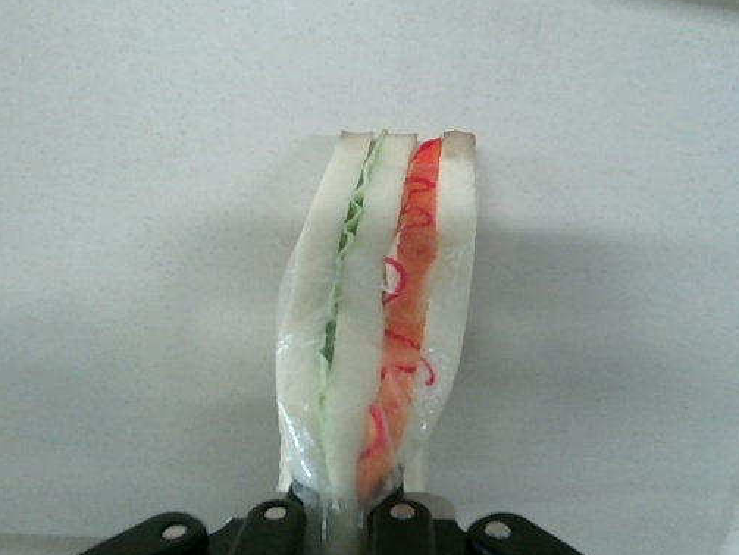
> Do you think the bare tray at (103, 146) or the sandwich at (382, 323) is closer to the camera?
The sandwich.
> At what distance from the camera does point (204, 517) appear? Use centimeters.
About 24.5 centimeters.
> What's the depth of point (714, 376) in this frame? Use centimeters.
About 23.3 centimeters.
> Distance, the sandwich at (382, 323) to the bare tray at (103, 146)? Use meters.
About 0.131 meters.
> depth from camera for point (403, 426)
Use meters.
About 0.130 meters.
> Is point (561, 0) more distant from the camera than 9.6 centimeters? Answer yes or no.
Yes.
